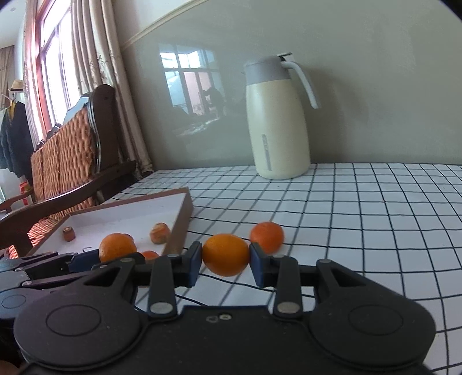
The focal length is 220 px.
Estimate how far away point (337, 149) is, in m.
0.49
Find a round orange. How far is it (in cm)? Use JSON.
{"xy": [225, 253], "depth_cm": 12.5}
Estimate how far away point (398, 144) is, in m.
0.40
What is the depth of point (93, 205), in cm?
70.8
